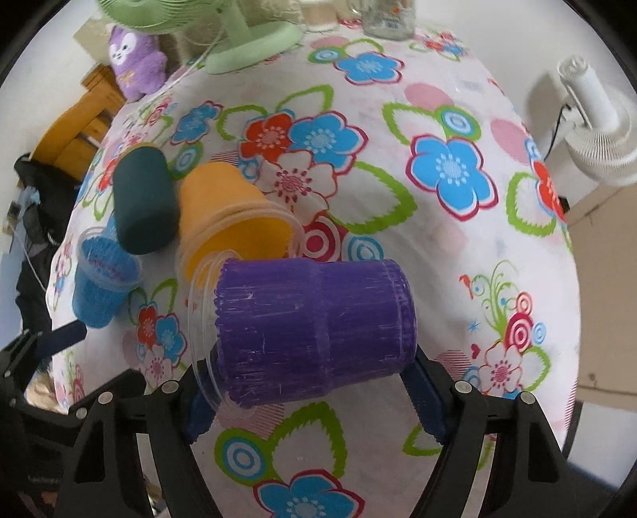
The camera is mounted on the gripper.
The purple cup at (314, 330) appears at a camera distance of 8cm.
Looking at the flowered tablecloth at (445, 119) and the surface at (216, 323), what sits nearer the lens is the surface at (216, 323).
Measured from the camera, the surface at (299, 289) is 8cm away.
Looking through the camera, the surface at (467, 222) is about 15cm away.
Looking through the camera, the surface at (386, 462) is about 13cm away.
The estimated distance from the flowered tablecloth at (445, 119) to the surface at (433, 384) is 23cm.
